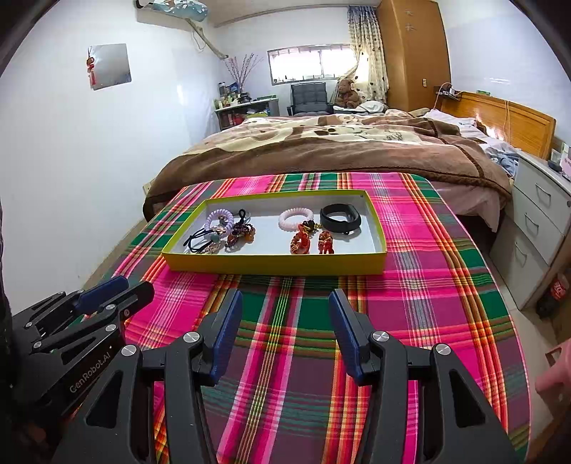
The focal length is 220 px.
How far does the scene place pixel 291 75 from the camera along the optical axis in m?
2.35

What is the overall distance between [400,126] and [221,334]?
4.490 feet

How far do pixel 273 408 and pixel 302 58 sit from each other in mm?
3292

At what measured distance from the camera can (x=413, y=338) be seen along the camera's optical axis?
0.16 metres

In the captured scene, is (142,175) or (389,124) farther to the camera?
(142,175)

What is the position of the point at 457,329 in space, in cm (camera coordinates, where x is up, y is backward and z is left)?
(-8.9, -15.2, -17.1)

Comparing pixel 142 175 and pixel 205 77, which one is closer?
pixel 142 175

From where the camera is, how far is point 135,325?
0.21 meters

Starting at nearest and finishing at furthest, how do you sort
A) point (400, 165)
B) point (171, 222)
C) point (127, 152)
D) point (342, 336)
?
point (342, 336), point (171, 222), point (400, 165), point (127, 152)

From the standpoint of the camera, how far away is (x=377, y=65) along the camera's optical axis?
1912 mm

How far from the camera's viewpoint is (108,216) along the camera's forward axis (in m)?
1.15

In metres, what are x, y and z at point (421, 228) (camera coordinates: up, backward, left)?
(0.016, -0.280, -0.204)

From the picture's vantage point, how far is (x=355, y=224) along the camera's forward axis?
0.28 m

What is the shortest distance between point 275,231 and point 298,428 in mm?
254

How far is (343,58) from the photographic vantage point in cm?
204.5

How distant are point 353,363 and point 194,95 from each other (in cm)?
268.4

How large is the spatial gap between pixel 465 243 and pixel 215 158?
0.91 metres

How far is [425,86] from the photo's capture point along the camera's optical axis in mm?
1436

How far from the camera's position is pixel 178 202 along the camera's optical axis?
1.491ft

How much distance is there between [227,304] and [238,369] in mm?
107

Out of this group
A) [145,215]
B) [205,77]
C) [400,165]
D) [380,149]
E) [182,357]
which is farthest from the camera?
[205,77]

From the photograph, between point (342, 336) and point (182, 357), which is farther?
point (342, 336)

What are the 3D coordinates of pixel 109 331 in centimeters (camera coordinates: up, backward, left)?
(-4.8, -8.0, 9.1)
